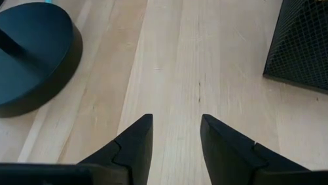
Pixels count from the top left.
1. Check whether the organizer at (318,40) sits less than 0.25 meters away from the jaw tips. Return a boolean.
true
